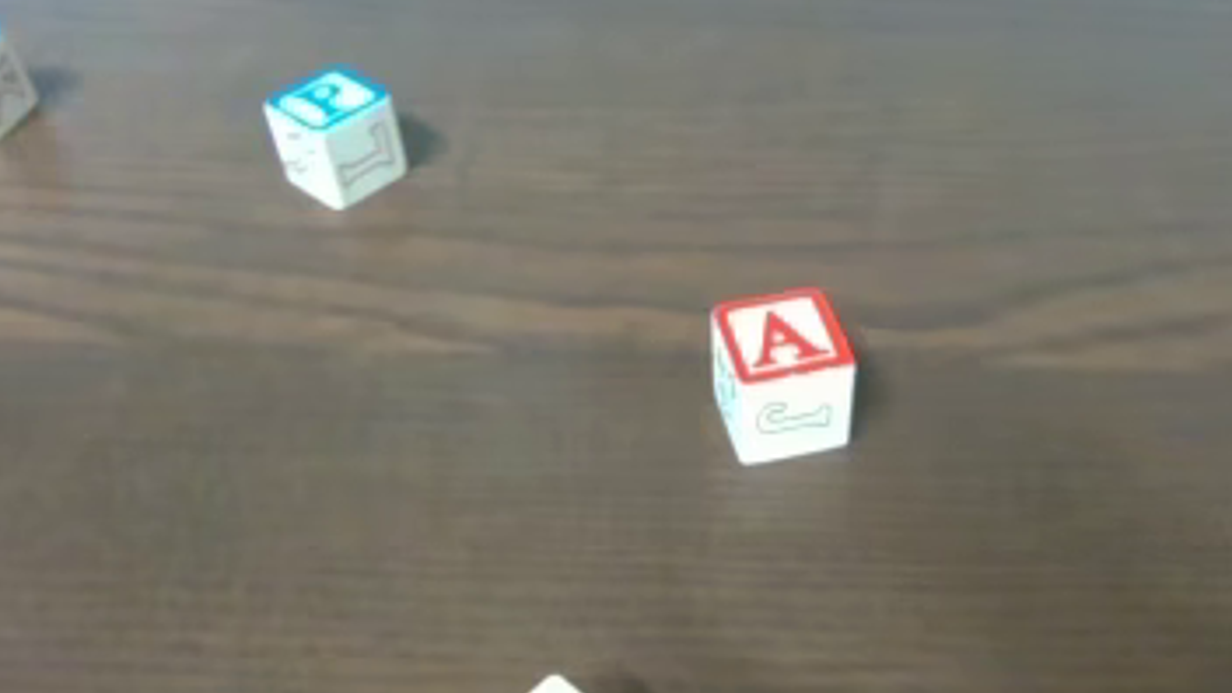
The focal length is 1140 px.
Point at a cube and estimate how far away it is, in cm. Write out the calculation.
Position in the image: (782, 362)
Endpoints: (771, 294), (797, 453)
Size in the image = sqrt((797 - 771)^2 + (453 - 294)^2) = 161 px
Physical size ≈ 4.1 cm
Depth = focal length * physical size / size in the image = 1140 * 4.1 / 161 = 29.0 cm
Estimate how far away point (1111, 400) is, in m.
0.310
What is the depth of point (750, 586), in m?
0.269
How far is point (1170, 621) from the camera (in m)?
0.262
